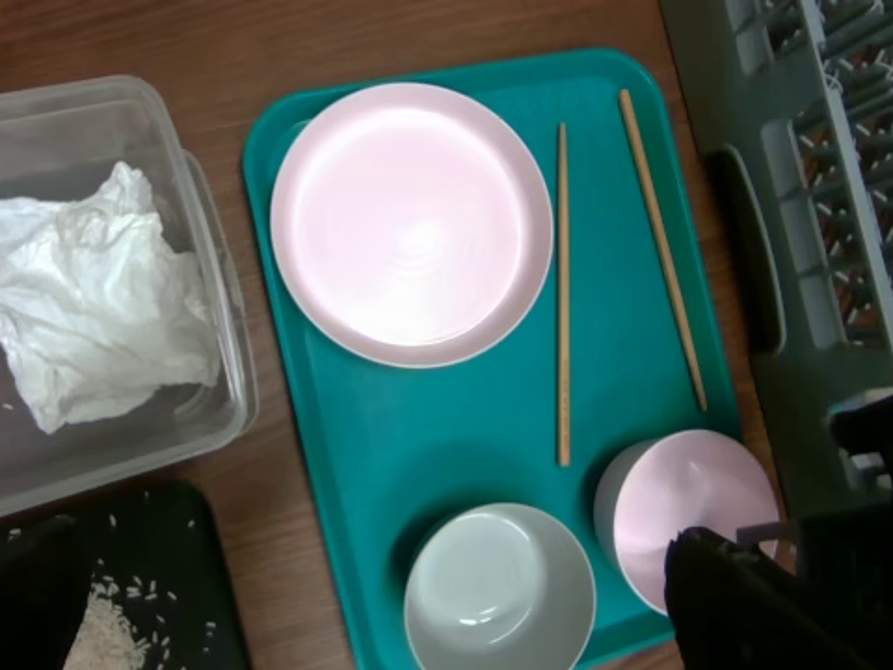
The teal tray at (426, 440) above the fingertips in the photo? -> Yes.
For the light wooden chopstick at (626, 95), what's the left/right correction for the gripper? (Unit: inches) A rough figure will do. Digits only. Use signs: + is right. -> +7
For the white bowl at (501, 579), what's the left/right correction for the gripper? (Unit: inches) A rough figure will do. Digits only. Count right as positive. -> +3
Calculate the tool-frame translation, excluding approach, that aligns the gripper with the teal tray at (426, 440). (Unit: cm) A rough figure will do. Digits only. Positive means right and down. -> +3, +17
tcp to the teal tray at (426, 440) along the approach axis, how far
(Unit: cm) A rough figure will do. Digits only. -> 26
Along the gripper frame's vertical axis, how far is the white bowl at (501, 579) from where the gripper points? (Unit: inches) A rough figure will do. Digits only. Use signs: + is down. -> +10
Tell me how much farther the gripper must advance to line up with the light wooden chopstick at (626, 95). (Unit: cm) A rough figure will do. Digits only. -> 40
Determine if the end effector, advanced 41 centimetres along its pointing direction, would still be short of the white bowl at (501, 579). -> No.
